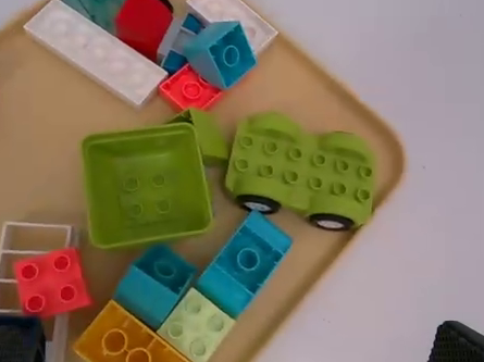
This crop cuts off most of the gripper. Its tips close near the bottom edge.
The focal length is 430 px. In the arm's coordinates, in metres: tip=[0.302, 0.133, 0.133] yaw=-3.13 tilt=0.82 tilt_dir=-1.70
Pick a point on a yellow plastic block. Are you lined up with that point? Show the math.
Yellow plastic block: at (115, 345)
Going straight down, the gripper lands at: (189, 348)
Error right in the image ≈ -0.040 m
Error up in the image ≈ 0.001 m
Image right, in the arm's axes = (cos(yaw), sin(yaw)) = (cos(-3.13), sin(-3.13)) = (-1.000, -0.012)
Image up, in the arm's axes = (-sin(yaw), cos(yaw)) = (0.012, -1.000)
Move = error right × image right + error up × image up = -0.040 × (-1.000, -0.012) + 0.001 × (0.012, -1.000) = (0.040, -0.001) m
Target = tip + move = (0.302, 0.133) + (0.040, -0.001) = (0.342, 0.132) m
Distance to move = √(0.040² + (-0.001)²) = 0.040 m
Lined up (within 0.02 m)? 0.040 ≥ 0.02, so no
